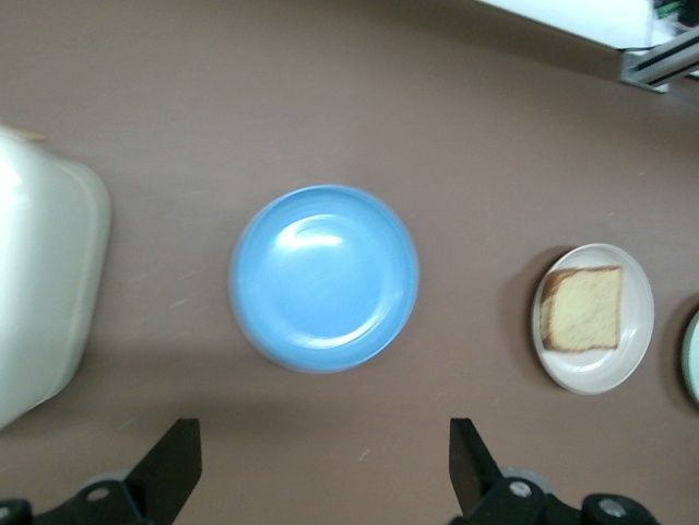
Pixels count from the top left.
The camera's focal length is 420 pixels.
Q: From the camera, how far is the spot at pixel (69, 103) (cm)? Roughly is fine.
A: About 40cm
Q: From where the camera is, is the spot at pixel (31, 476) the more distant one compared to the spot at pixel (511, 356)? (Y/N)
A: N
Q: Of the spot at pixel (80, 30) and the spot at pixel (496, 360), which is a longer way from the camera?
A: The spot at pixel (496, 360)
